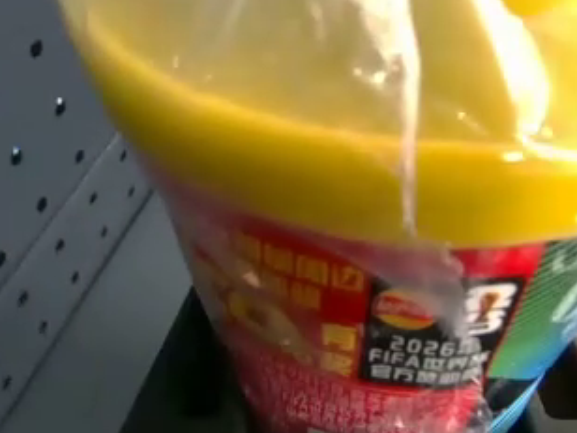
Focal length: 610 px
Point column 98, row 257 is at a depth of 0.28 m.
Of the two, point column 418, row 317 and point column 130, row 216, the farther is point column 130, row 216.
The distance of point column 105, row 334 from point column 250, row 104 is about 0.24 m.
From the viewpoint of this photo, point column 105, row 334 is 0.27 m away.
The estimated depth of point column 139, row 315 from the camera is 0.27 m.
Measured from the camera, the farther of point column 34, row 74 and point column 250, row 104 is point column 34, row 74.
